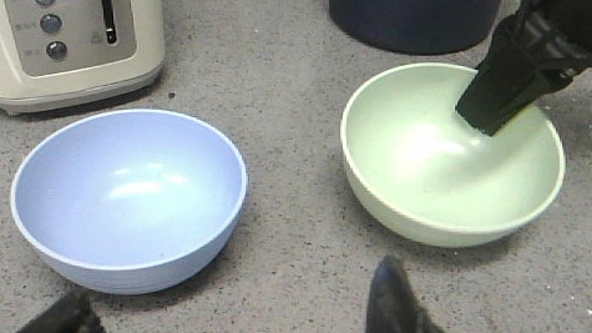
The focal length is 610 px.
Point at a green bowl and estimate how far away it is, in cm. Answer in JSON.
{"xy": [449, 186], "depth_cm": 42.7}
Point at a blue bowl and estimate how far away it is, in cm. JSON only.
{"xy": [127, 198], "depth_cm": 40.3}
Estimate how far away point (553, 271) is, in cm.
38.1
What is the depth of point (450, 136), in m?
0.436
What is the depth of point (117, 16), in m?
0.436
